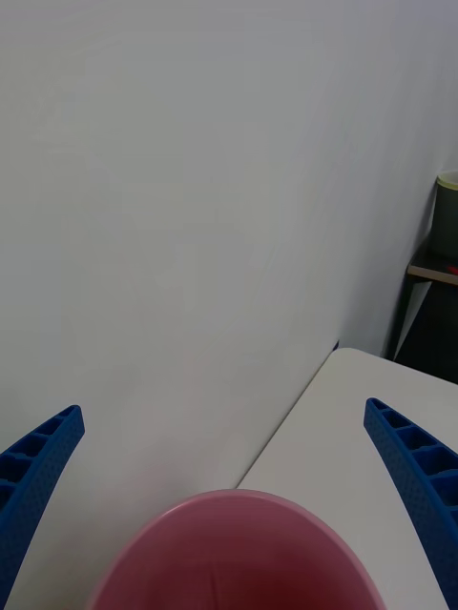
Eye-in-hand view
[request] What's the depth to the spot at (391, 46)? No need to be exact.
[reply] 0.49m
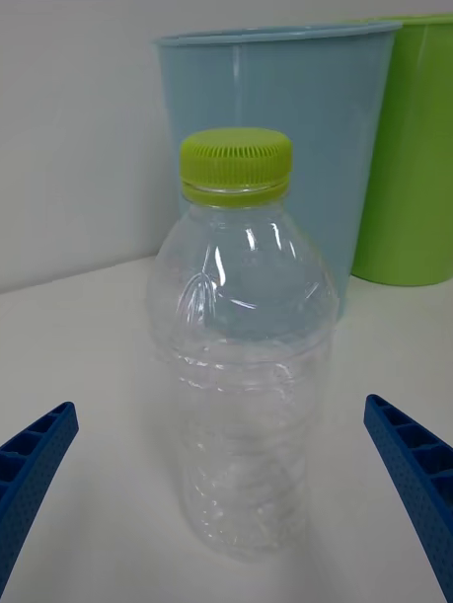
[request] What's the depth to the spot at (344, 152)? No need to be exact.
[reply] 0.25m
